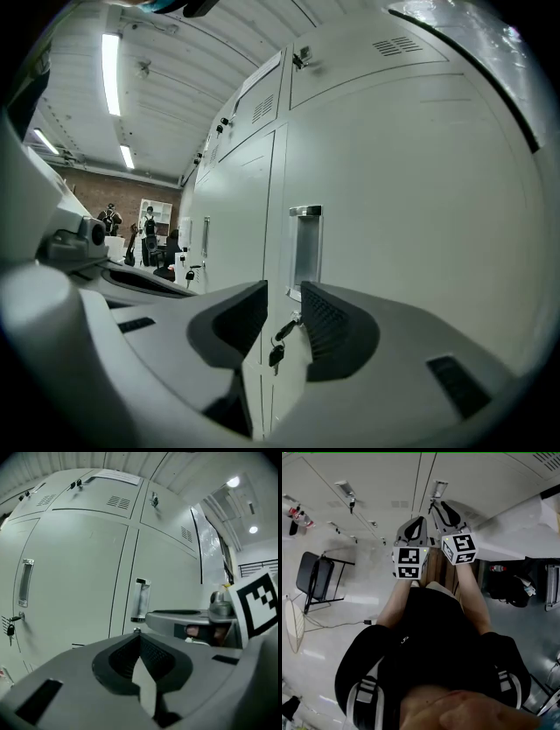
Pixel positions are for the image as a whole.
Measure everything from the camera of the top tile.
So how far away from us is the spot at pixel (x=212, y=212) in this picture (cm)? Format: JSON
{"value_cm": 34.6}
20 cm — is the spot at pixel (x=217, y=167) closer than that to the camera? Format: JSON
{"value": false}
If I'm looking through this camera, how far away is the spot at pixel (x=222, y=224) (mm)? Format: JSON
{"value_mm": 289}
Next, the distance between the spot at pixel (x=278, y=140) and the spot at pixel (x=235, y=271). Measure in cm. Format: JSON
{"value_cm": 24.3}
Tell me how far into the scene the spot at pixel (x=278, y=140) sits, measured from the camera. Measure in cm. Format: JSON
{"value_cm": 19.7}
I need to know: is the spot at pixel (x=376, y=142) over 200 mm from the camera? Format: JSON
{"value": false}
